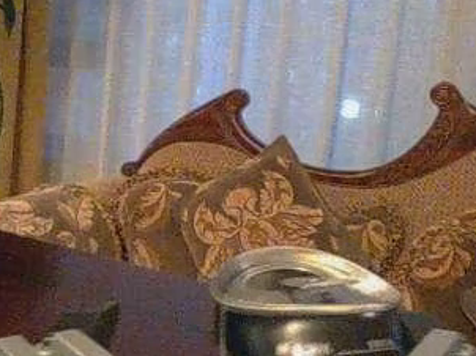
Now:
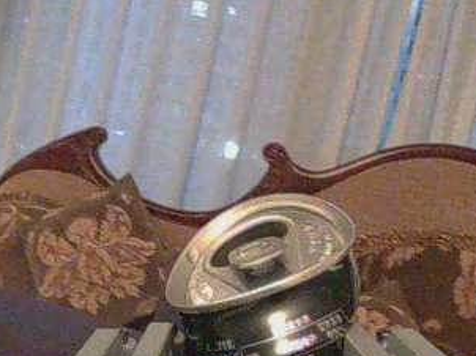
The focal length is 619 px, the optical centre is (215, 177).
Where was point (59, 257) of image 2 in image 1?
[218, 234]
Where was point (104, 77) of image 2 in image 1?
[233, 39]
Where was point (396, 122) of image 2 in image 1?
out of view
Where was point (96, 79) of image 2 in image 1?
[225, 42]
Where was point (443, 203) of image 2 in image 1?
out of view
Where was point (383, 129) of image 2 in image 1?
out of view
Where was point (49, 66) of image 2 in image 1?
[174, 36]
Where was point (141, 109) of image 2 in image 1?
[275, 68]
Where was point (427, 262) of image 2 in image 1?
out of view
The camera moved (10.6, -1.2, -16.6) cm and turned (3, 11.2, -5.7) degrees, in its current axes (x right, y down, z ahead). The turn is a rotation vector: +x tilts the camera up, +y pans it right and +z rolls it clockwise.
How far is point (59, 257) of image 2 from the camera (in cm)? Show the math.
Same point in image 1: (218, 234)
Lens distortion: small
With the camera's turn undone = (218, 234) rotated by (-3, -11.2, 5.7) degrees = (88, 262)
Parallax in x = 88 - 59 = 29 px
Pixels from centre = 88 - 215 = -127 px
Depth = (focal length × move right - pixels from centre × move ahead) / parallax = (619 × 10.6 - (-127) × (-16.6)) / 29 = (6561.4 - 2108.2) / 29 = 4453.2 / 29 = 153.6 cm
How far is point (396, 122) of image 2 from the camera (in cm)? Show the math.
Same point in image 1: out of view, so can't triangulate
Depth ≈ 234.9 cm
